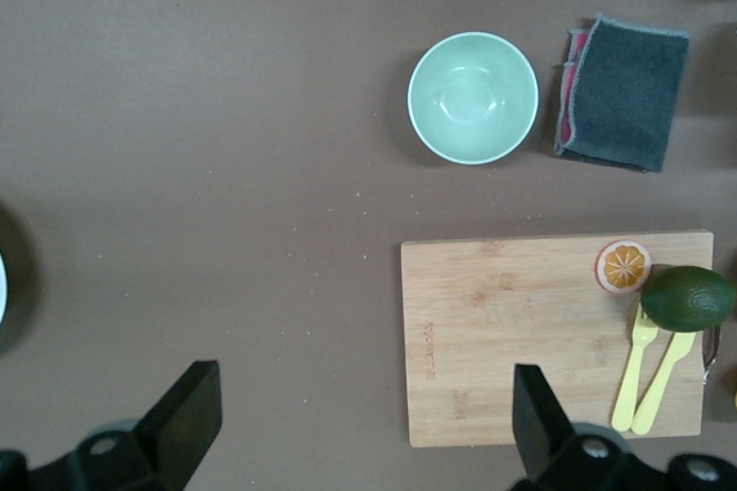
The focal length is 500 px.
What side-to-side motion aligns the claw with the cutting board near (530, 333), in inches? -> The lateral offset of the cutting board near (530, 333) from the gripper fingertips is 5.9 in right.
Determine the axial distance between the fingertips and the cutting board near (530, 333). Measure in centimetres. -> The gripper's remaining advance to be level with the cutting board near (530, 333) is 35.6 cm.
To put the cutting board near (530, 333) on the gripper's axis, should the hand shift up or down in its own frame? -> In the gripper frame, pointing straight at the cutting board near (530, 333) requires the gripper to move down.
